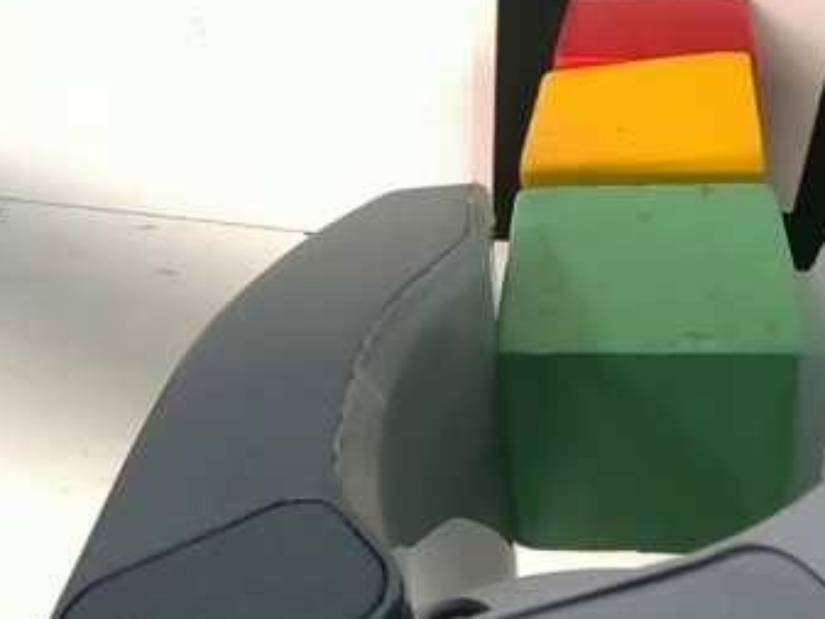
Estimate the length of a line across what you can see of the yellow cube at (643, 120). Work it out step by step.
True size ≈ 4.0 cm
Edges: (533, 123), (760, 117)
Apparent size = √((760 − 533)² + (123 − 117)²) = 227 px
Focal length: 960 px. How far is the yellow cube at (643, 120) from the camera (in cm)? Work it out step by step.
Distance from the camera = focal length × true size / apparent size = 960 × 4.0 / 227 = 16.9 cm
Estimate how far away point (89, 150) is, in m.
0.271
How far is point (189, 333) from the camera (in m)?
0.309
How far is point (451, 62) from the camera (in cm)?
23.9
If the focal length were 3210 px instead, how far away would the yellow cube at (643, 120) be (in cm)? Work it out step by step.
Distance from the camera = focal length × true size / apparent size = 3210 × 4.0 / 227 = 56.6 cm
